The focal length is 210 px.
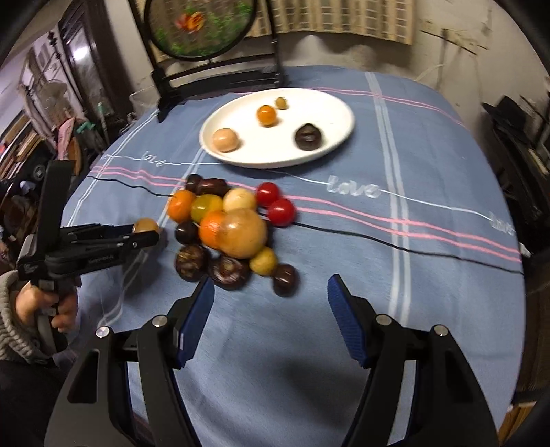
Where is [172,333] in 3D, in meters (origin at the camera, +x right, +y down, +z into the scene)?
(-0.040, 0.043, 0.069)

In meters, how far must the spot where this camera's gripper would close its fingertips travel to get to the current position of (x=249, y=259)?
0.08

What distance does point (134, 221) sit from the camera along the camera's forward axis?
0.28 meters

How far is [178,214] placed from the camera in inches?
9.68

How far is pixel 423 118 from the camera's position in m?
0.30

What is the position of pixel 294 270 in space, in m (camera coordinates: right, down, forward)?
(0.020, 0.042, 0.189)

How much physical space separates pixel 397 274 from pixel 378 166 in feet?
0.50

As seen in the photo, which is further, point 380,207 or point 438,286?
point 380,207

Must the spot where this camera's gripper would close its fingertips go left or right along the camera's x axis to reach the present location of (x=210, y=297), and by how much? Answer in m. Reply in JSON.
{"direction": "left", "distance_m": 0.035}

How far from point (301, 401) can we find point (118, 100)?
1.80m

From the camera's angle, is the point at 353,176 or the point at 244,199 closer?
the point at 244,199

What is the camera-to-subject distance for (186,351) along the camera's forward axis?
0.221ft

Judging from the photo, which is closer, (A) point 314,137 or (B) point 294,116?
(A) point 314,137

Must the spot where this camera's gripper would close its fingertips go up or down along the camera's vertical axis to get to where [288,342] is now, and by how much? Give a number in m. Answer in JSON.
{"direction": "down", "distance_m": 0.068}

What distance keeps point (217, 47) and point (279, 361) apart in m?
0.59

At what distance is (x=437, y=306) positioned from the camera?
5.83 inches

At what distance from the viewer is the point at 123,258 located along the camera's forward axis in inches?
6.27

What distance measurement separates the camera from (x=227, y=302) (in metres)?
0.20

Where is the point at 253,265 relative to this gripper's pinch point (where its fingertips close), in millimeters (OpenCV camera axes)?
(-19, 3, 71)

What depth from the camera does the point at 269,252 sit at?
0.20 m

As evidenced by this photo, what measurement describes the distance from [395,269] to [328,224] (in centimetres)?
8.8

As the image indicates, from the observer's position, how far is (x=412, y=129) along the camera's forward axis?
0.28 metres

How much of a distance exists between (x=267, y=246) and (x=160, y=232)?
6.35 inches

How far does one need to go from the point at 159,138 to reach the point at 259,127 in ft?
0.81

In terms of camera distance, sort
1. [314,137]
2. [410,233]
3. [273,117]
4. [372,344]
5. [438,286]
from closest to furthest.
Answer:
1. [372,344]
2. [438,286]
3. [410,233]
4. [314,137]
5. [273,117]

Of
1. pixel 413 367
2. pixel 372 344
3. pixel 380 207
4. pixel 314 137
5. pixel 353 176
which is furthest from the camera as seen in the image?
pixel 314 137

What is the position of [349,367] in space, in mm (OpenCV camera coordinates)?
(66, 123, 144)
